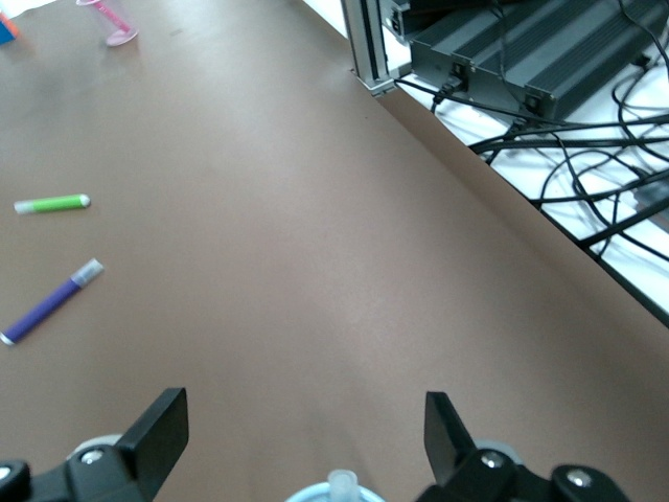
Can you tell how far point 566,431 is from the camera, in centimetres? 29.6
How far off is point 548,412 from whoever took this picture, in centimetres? 30.6
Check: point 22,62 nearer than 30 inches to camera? no
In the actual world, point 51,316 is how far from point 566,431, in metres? 0.550
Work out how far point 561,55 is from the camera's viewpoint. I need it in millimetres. 476
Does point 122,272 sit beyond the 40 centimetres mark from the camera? yes
